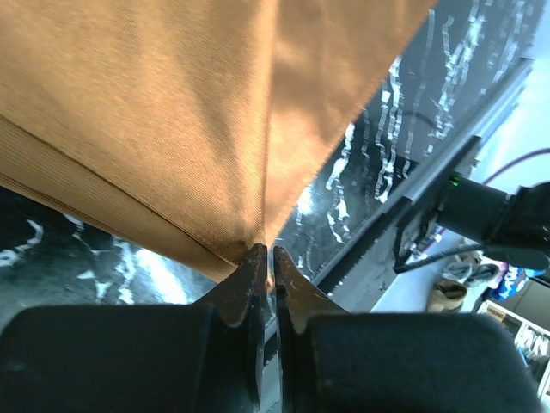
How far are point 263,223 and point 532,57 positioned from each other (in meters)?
0.56

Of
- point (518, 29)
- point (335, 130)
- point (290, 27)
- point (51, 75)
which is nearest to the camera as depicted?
point (51, 75)

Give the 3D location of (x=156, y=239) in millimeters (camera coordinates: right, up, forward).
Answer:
(-44, -11, 123)

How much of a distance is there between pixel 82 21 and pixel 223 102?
0.05m

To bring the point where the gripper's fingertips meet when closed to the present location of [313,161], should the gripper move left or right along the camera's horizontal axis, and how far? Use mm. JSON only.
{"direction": "right", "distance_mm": 22}

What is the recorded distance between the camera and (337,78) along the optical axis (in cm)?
16.6

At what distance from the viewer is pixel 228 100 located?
4.69 inches

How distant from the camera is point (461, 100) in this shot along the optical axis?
334mm

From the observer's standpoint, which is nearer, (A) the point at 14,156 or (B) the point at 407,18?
(A) the point at 14,156

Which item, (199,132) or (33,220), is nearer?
(33,220)

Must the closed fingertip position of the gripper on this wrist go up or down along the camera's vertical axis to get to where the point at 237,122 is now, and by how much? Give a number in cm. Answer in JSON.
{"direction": "up", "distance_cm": 5.2}

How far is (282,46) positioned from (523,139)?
65.7 cm

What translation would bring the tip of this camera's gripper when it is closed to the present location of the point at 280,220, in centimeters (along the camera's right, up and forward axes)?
(0.4, 1.3, 3.1)

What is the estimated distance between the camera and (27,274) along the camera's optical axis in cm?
10.0

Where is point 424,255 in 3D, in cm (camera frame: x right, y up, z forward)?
(19.6, -6.0, 44.0)

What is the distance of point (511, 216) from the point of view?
33.7 cm

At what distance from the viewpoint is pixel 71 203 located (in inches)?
3.82

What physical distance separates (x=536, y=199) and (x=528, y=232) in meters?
0.04

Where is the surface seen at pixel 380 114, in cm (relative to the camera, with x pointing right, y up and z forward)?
(6.8, 6.3, 22.0)

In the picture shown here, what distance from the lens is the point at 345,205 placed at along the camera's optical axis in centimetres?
23.9

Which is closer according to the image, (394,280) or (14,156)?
(14,156)

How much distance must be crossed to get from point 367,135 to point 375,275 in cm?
18.1

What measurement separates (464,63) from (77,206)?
32.8 cm

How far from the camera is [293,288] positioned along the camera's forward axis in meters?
0.09

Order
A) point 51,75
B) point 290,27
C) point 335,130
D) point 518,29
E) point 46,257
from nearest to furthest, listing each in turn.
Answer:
point 51,75 → point 46,257 → point 290,27 → point 335,130 → point 518,29

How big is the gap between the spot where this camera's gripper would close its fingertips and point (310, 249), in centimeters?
8.2

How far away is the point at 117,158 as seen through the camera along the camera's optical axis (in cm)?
10.1
